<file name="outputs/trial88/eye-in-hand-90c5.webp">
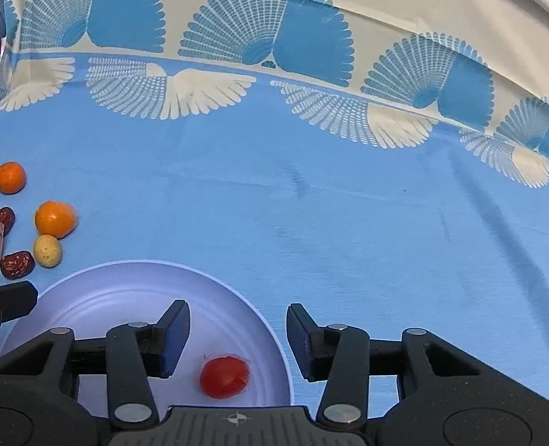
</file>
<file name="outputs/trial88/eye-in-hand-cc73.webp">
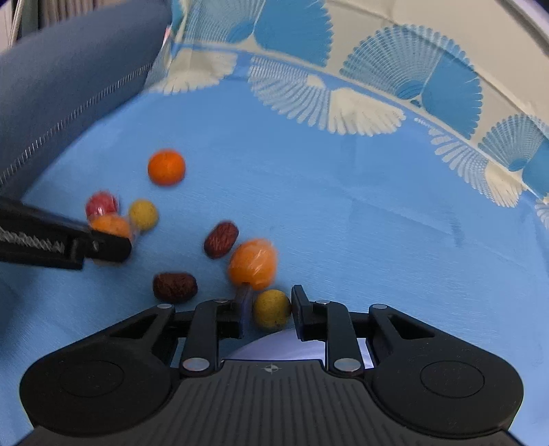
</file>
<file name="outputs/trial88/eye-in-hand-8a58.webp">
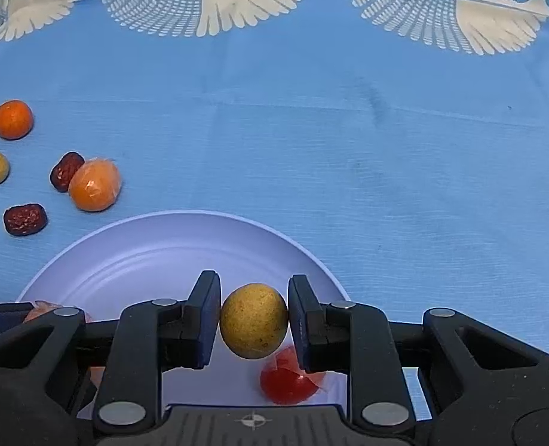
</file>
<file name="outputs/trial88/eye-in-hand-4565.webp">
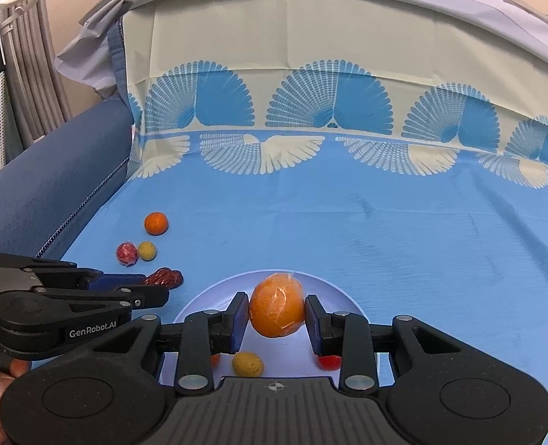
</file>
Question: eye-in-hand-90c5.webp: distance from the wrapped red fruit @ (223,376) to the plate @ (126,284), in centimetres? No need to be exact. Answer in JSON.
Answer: {"estimate_cm": 10}

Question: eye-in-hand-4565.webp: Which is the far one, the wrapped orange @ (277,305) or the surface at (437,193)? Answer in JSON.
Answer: {"estimate": "surface at (437,193)"}

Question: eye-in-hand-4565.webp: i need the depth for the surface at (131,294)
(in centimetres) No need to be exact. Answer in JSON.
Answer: {"estimate_cm": 17}

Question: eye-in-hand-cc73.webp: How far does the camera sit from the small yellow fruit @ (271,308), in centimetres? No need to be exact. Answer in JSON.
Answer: {"estimate_cm": 13}

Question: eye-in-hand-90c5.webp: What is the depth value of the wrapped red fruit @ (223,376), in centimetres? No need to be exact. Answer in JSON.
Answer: {"estimate_cm": 20}

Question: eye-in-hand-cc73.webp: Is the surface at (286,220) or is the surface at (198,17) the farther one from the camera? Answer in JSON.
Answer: {"estimate": "surface at (198,17)"}

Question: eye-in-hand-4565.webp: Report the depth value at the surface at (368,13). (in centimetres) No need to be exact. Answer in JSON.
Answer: {"estimate_cm": 45}

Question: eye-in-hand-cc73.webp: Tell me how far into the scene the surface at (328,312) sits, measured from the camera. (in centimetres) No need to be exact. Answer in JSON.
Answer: {"estimate_cm": 9}

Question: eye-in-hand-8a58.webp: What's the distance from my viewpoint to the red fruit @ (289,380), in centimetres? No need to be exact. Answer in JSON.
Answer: {"estimate_cm": 21}

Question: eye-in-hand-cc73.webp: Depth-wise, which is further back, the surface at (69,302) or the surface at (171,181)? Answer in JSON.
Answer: {"estimate": "surface at (171,181)"}

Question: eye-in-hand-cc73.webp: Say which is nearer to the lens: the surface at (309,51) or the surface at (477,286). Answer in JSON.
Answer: {"estimate": "surface at (477,286)"}

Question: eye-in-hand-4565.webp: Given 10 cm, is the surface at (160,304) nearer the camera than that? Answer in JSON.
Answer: {"estimate": false}

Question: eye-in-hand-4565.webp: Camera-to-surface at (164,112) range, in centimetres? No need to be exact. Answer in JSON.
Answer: {"estimate_cm": 58}

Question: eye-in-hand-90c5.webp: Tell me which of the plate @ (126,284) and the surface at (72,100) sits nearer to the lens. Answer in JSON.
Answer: {"estimate": "plate @ (126,284)"}

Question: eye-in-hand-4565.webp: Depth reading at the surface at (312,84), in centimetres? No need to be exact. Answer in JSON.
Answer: {"estimate_cm": 54}

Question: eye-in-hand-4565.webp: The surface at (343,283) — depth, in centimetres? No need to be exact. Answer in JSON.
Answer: {"estimate_cm": 31}

